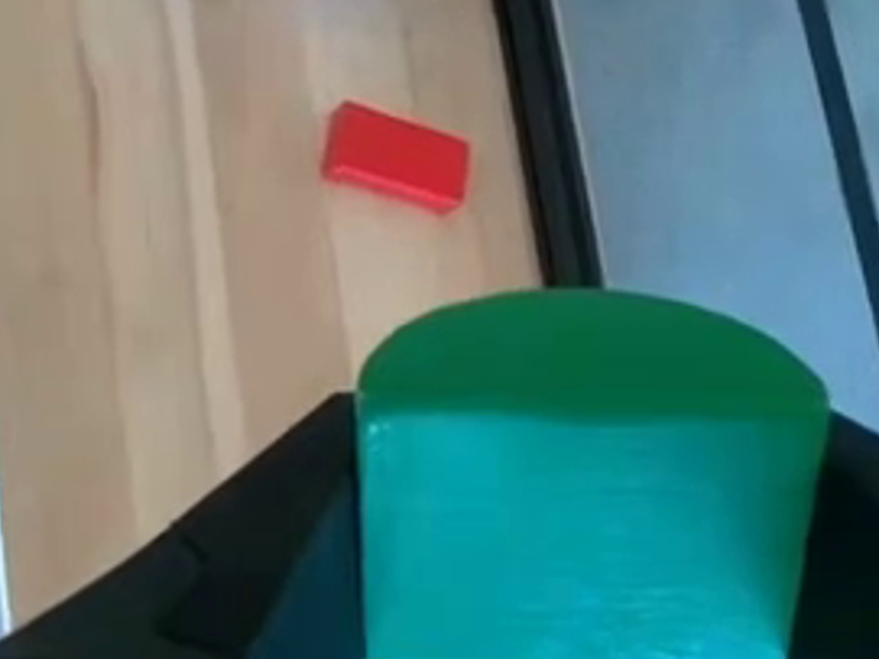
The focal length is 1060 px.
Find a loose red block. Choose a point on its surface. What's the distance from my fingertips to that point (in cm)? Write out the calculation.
Where the fingertips would meet: pixel (544, 458), depth ≈ 10.9 cm
Loose red block: pixel (394, 157), depth ≈ 44.9 cm
Ahead = object depth − fingertip depth = 44.9 − 10.9 = 34.0 cm
Right of the fingertips ≈ -3.1 cm
Down from the fingertips ≈ -7.0 cm
Distance = √(ahead² + right² + down²) = √(34.0² + (-3.1)² + (-7.0)²) = 34.9 cm
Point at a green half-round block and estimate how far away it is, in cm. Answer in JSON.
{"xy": [591, 482], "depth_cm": 8.9}
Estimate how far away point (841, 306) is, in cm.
173.1
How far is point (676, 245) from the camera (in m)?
1.584
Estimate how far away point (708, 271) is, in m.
1.607
